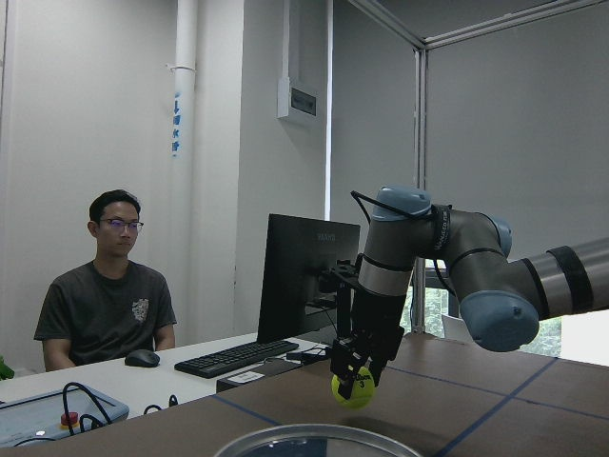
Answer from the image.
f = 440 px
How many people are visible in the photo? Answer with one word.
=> One
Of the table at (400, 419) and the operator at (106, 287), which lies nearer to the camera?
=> the table
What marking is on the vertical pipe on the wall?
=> The white pipe has blue writing running down it.
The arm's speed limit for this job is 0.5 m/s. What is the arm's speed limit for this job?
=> 0.5 m/s
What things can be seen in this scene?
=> There is a seated man, a monitor, a keyboard, a mouse, a robot arm, a yellow-green ball and a round-rimmed object in view.
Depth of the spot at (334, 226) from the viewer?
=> 1.32m
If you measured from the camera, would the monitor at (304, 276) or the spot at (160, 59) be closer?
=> the monitor at (304, 276)
